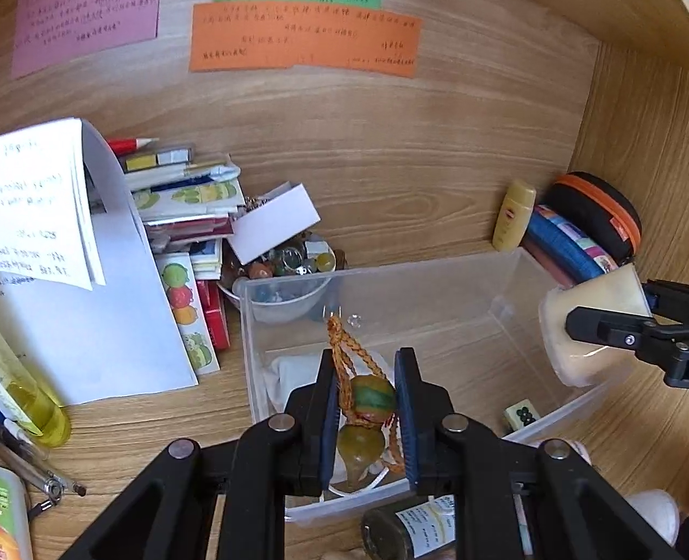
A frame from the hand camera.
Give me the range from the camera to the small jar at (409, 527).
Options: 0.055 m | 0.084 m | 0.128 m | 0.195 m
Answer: 0.128 m
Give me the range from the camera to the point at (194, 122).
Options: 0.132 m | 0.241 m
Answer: 0.241 m
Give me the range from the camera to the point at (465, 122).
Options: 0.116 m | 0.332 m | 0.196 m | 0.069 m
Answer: 0.332 m
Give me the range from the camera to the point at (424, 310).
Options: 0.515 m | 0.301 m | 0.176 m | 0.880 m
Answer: 0.301 m
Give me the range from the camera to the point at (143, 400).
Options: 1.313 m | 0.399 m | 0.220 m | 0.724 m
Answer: 0.220 m
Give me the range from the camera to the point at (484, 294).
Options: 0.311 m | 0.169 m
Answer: 0.311 m
